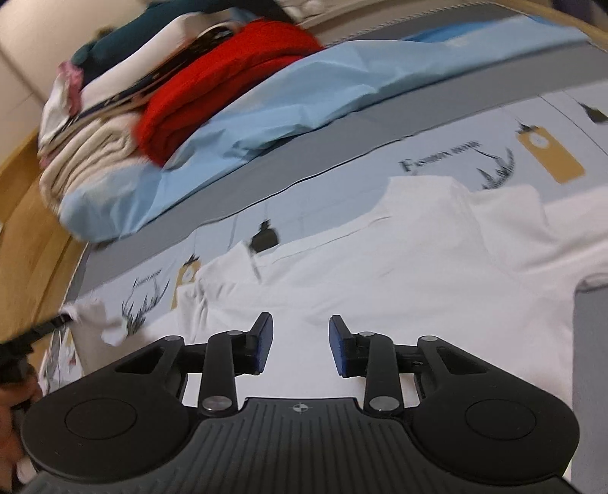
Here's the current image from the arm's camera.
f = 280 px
farther of the printed bed sheet located at [436, 152] and the light blue sheet located at [304, 94]	The light blue sheet
the light blue sheet located at [304, 94]–the printed bed sheet located at [436, 152] distance	327 mm
the white long-sleeved shirt located at [399, 274] camera range	290 mm
farther from camera (the collar located at [235, 261] vs the red blanket located at [228, 83])	The red blanket
the point at [138, 41] depth	575 mm
measured depth of the point at [407, 73]	445 mm
